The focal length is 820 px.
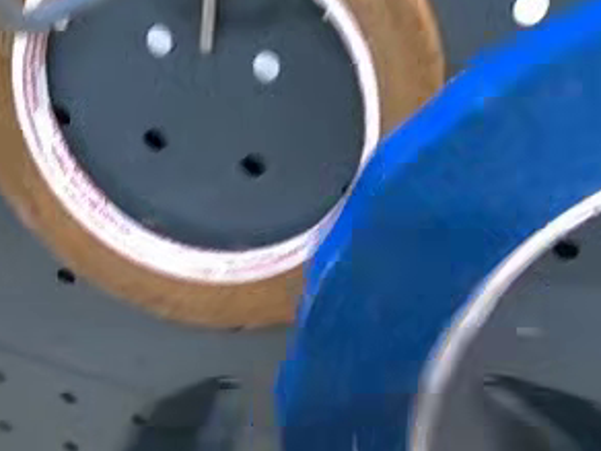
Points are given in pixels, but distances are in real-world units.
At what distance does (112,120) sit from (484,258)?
0.104 metres

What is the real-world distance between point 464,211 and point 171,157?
9.6 cm

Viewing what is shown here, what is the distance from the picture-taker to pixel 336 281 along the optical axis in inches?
4.08

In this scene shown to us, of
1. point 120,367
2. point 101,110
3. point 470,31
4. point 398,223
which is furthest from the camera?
point 120,367

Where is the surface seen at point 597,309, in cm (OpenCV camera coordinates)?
(6.5, 1.9, 17.7)

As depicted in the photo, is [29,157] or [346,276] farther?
[29,157]

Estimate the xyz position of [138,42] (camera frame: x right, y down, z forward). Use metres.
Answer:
(-0.033, -0.037, 0.170)

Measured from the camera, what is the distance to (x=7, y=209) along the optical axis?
20.3cm

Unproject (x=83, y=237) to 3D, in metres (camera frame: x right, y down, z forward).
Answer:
(-0.052, 0.003, 0.193)

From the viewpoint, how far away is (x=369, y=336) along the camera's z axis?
10.8cm

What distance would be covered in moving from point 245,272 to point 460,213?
0.298 feet

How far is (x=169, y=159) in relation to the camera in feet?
0.603

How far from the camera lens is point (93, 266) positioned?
19.6 cm

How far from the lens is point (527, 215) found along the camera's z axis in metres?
0.103

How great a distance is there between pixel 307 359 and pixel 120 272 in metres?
0.098

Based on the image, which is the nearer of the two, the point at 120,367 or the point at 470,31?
the point at 470,31

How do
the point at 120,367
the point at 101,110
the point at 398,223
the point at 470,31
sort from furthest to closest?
the point at 120,367
the point at 101,110
the point at 470,31
the point at 398,223

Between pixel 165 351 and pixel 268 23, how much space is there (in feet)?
0.314

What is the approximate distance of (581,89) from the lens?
96 millimetres

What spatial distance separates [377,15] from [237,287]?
6.8 centimetres

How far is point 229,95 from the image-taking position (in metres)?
0.172

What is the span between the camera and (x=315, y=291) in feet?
0.345

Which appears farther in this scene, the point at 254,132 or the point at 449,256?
the point at 254,132
